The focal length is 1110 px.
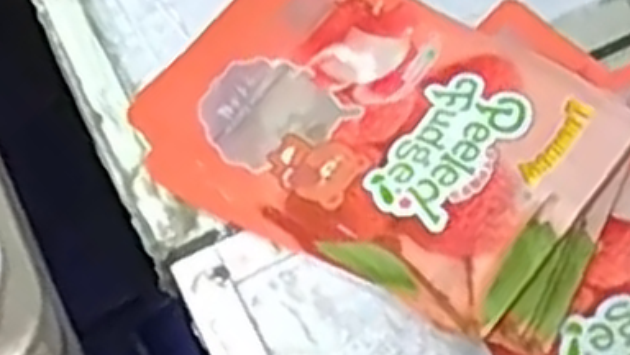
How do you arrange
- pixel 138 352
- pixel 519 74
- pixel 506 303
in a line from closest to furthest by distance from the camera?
pixel 506 303, pixel 519 74, pixel 138 352

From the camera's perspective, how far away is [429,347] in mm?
557

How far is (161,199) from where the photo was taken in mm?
607

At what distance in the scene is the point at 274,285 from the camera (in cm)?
58.2

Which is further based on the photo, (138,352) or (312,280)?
(138,352)

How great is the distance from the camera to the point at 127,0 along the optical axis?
26.64 inches

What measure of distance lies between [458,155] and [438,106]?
35 mm

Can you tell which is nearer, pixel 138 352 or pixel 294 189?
pixel 294 189

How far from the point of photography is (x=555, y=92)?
599 mm

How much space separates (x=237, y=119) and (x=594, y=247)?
203 mm

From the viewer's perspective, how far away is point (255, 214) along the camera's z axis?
1.965 ft

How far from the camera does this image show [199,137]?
610 mm

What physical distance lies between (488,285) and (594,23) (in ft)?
0.618

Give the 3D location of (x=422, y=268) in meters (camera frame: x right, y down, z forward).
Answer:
(0.053, 0.044, 0.549)

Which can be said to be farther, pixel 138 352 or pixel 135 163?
pixel 138 352

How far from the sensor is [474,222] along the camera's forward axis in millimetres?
563

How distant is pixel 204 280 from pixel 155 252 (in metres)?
0.036

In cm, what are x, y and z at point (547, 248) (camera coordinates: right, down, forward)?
(11.5, 3.5, 55.7)

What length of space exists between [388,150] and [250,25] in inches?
4.52

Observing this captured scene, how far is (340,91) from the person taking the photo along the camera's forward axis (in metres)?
0.627

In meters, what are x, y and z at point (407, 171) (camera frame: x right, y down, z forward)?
(0.048, -0.003, 0.583)

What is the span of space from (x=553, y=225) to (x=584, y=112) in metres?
0.069

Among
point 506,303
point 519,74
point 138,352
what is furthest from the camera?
point 138,352
